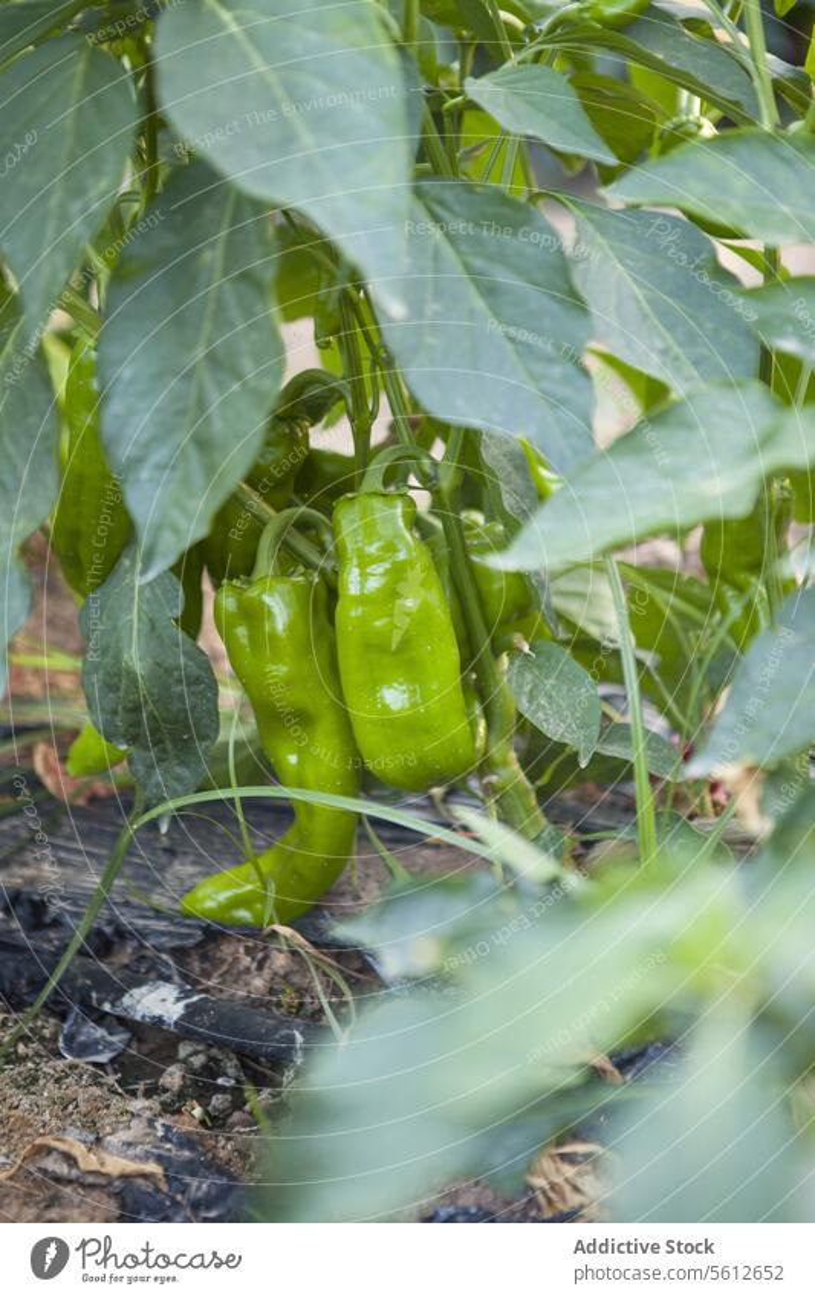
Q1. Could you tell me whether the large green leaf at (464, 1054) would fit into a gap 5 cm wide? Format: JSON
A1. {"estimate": false}

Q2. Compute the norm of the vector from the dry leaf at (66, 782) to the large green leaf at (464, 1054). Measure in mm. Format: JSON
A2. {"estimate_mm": 305}

